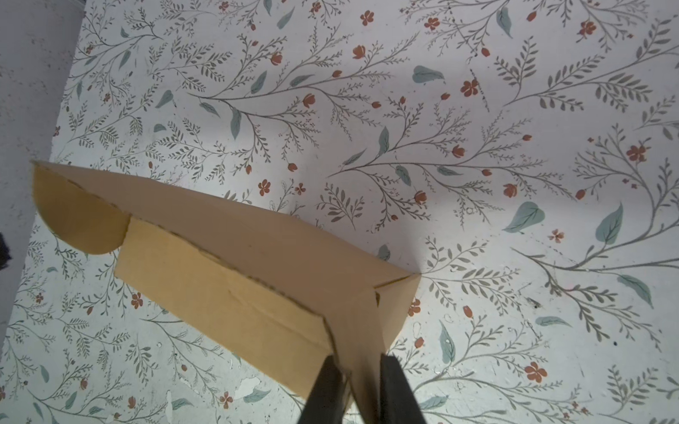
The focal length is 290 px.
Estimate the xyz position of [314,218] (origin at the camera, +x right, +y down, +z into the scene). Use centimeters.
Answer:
(-2.5, 0.6, 30.8)

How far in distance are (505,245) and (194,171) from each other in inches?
14.11

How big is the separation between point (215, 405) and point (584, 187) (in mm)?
401

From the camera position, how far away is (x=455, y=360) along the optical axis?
0.24m

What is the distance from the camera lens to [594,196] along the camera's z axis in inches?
8.77

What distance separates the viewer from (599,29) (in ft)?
0.79

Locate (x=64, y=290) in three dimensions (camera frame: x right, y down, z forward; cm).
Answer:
(-36.8, 9.9, 41.8)

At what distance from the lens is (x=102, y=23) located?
49.3 cm

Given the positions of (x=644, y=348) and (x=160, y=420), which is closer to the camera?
(x=644, y=348)

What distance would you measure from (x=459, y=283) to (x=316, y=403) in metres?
0.21

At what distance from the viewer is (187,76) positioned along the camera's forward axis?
0.41 metres

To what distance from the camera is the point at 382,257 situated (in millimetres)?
277

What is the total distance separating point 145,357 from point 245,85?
32.4cm

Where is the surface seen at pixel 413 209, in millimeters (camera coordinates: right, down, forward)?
(72, -2, 273)

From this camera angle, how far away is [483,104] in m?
0.27

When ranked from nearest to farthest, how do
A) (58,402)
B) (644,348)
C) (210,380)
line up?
(644,348), (210,380), (58,402)

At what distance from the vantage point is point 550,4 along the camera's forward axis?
25.8 cm

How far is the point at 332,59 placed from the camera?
33.2 centimetres

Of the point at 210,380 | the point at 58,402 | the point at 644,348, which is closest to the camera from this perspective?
the point at 644,348

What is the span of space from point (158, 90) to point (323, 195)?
29.6 cm

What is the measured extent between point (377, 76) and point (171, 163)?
0.28 meters

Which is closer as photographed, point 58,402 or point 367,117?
point 367,117
